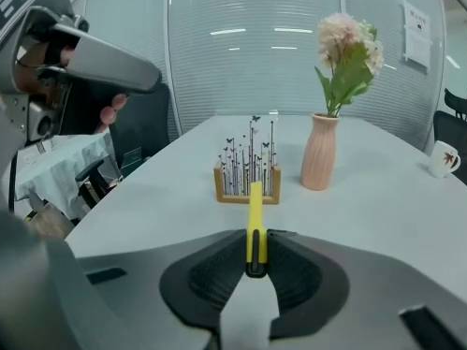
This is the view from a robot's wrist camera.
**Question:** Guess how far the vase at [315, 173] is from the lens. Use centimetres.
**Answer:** 23.2 centimetres

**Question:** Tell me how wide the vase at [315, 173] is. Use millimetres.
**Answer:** 50 millimetres

